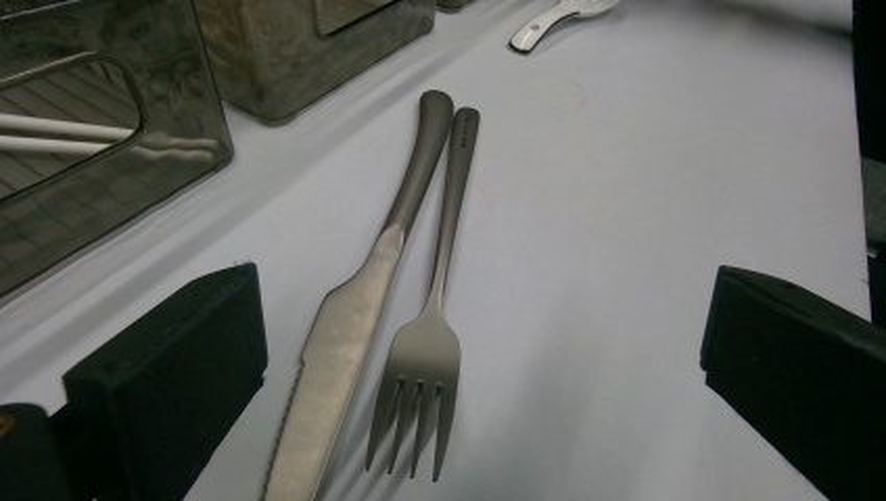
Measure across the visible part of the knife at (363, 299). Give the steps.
Physical span ~ 1.7 cm
Edge pixels: (336, 289), (381, 306)
Apparent span = sqrt((381 - 336)**2 + (306 - 289)**2) = 48 px
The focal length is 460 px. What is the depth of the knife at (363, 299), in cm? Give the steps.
Depth = focal length * physical span / apparent span = 460 * 1.7 / 48 = 16.3 cm
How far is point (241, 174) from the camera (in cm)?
19.9
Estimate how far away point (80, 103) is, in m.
0.214
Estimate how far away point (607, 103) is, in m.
0.268
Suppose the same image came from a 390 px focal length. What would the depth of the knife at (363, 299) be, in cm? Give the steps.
Depth = focal length * physical span / apparent span = 390 * 1.7 / 48 = 13.8 cm
